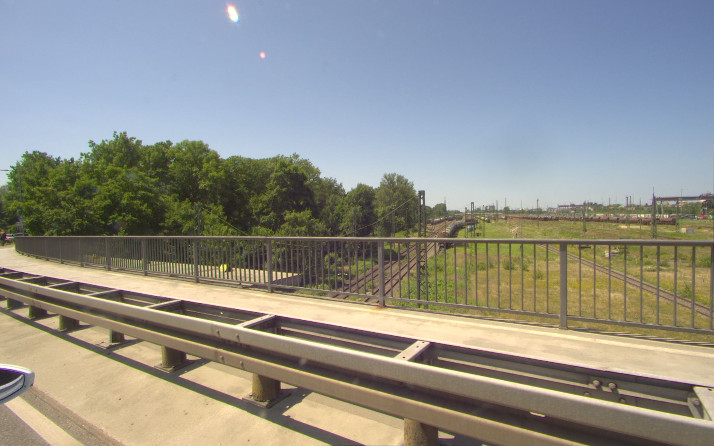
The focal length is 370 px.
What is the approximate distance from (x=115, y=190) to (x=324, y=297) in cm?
2704

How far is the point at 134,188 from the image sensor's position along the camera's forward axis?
50188 mm

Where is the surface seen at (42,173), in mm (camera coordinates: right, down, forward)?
(-38287, -6627, 44316)

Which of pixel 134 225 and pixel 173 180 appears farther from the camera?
pixel 173 180

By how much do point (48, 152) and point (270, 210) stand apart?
35.2 m

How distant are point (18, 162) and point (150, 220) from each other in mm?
16279

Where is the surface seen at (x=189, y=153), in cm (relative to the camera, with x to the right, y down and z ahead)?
(-2910, -1274, 6342)

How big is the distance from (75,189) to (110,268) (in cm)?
4072

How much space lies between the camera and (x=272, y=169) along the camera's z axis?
75554mm

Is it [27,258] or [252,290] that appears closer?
[252,290]

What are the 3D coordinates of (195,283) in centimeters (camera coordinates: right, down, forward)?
(-352, 111, 792)

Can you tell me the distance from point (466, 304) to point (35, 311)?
110 ft

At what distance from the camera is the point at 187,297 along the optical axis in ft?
21.8

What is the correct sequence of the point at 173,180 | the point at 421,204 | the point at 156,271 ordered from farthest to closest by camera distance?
the point at 173,180 → the point at 421,204 → the point at 156,271

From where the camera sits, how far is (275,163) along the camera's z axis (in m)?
74.0

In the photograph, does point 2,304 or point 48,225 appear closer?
point 2,304

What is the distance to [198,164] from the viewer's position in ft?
232

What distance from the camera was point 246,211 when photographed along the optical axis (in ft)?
230

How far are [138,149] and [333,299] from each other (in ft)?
142

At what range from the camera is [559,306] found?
3740 centimetres

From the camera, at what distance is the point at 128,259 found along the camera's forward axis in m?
9.89

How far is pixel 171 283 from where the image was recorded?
8.05 m

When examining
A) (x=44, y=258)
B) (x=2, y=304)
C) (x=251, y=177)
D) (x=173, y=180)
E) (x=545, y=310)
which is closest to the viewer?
(x=2, y=304)
